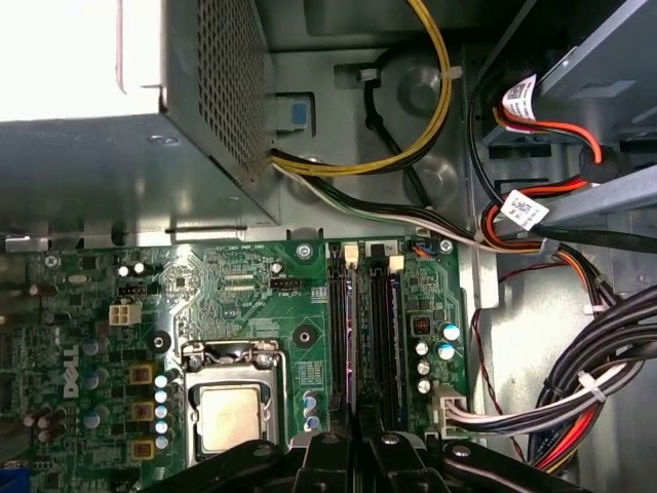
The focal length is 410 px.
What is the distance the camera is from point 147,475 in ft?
0.665

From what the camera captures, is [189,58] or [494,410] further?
[494,410]

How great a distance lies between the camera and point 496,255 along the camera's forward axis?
221mm

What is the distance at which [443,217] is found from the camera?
22.1 centimetres

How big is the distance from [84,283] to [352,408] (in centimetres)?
15.7

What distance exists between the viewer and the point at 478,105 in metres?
0.213

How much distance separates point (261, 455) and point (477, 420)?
0.350 feet

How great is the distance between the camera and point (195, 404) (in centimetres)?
20.1

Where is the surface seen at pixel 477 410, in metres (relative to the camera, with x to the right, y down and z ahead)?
(0.078, 0.082, 0.208)

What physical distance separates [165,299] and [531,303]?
195 millimetres

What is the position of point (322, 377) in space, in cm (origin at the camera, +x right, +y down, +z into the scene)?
(-0.2, 6.3, 20.5)

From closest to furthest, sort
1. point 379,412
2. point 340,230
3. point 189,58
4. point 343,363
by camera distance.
1. point 189,58
2. point 379,412
3. point 343,363
4. point 340,230

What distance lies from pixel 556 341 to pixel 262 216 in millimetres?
171

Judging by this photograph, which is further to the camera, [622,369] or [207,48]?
[622,369]

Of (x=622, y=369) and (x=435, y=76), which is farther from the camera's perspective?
(x=435, y=76)

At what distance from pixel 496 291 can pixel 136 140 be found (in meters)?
0.187

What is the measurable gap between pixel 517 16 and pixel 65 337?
0.265m

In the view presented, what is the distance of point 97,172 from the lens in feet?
0.347

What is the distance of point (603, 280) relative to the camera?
0.174 meters

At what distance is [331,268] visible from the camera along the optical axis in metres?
0.207

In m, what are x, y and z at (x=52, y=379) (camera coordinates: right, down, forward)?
(-0.142, 0.066, 0.208)

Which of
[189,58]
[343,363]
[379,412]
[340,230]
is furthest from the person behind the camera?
[340,230]

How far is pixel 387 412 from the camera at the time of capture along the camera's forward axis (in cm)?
19.1
